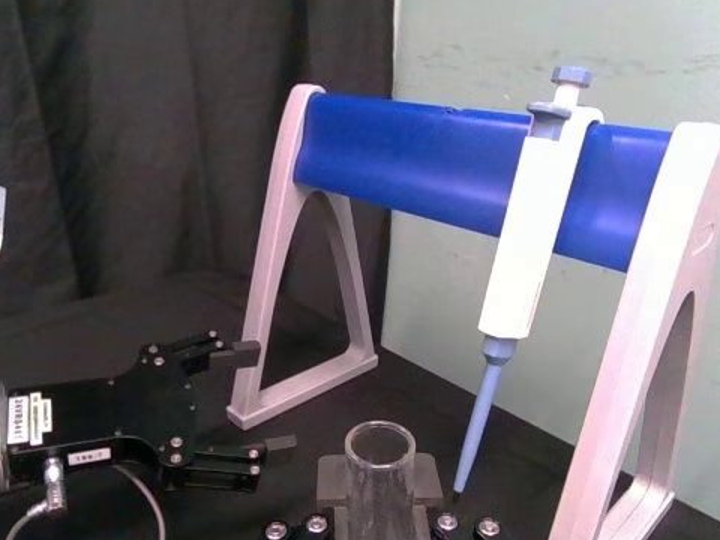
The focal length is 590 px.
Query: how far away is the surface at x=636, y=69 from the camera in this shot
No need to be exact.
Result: In camera coordinates, the surface at x=636, y=69 has a depth of 66 cm.
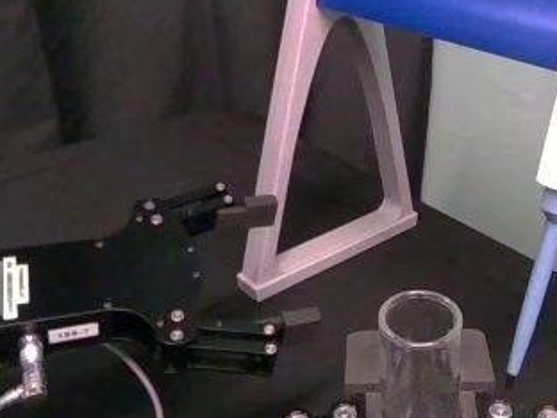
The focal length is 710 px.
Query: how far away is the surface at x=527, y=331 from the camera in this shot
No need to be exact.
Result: In camera coordinates, the surface at x=527, y=331 has a depth of 33 cm.
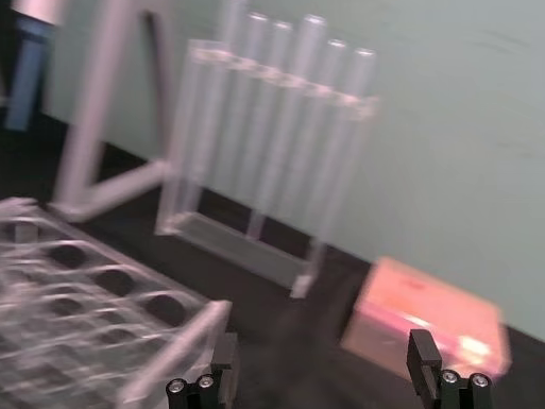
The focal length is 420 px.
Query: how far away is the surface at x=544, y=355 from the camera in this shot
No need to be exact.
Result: In camera coordinates, the surface at x=544, y=355 has a depth of 41 cm.
